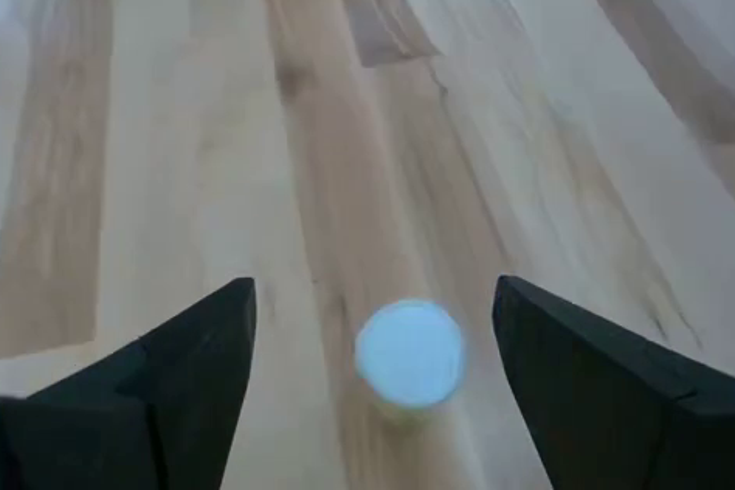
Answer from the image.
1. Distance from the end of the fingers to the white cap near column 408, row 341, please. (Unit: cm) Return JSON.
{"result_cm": 2.1}
